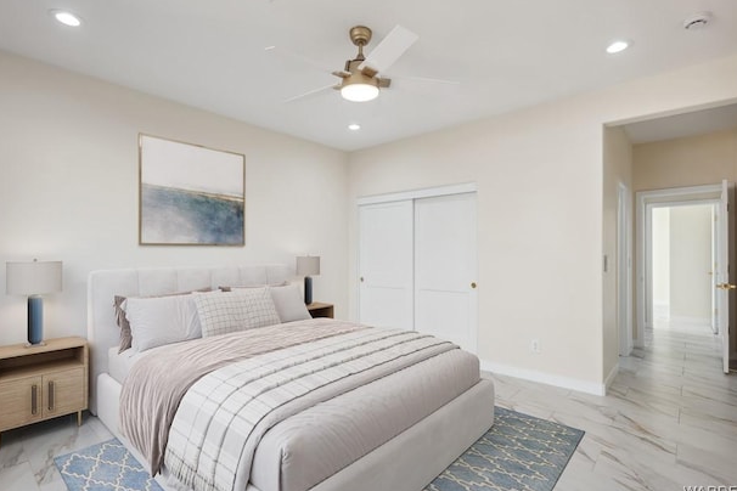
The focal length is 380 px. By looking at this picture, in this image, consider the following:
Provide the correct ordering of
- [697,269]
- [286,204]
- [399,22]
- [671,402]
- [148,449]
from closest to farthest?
[148,449] < [399,22] < [671,402] < [286,204] < [697,269]

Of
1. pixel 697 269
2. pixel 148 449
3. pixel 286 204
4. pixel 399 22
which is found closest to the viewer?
pixel 148 449

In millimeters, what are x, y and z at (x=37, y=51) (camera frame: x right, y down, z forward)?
(-2406, -1408, 2700)

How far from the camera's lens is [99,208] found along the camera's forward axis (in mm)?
3148

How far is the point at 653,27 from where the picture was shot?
2.45 m

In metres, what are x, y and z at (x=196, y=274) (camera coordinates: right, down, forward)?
(-1.65, 0.27, 3.58)

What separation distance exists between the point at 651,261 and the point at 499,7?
16.8 ft

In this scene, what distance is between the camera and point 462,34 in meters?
2.51

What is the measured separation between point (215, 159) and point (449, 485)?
356cm

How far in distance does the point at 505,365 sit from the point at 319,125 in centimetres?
336

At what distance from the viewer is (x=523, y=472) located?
7.27 feet

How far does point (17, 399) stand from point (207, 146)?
2.59m

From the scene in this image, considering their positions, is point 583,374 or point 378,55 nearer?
point 378,55

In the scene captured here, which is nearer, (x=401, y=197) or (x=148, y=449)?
(x=148, y=449)

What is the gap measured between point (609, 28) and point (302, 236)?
3651 mm

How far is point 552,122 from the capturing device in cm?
371

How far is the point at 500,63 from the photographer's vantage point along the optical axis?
2922 millimetres

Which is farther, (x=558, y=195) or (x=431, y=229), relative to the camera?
(x=431, y=229)

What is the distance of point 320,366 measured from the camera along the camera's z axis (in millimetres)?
2106

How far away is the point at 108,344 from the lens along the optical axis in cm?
297

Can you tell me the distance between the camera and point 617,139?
161 inches

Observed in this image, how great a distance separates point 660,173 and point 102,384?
6.66m

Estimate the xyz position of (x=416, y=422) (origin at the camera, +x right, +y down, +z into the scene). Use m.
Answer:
(0.26, 0.96, 2.04)
